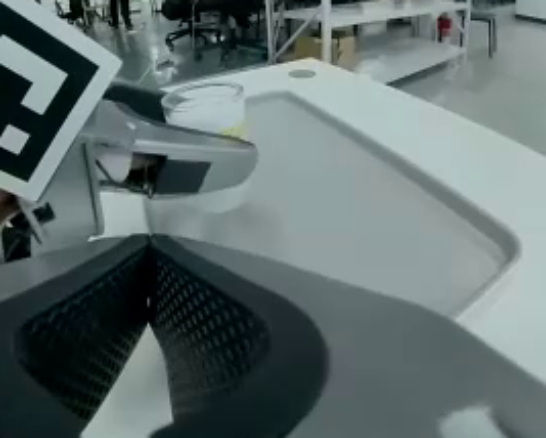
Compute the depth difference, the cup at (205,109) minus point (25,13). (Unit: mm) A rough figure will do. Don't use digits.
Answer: one hundred twenty-eight millimetres
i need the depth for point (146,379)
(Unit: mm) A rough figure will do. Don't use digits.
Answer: one hundred eighty-seven millimetres
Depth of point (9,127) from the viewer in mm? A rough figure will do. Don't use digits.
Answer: seventy-two millimetres
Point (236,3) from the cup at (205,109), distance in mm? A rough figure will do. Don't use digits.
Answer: two thousand three hundred four millimetres
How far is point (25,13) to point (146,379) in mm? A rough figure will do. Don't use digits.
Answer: two hundred seven millimetres
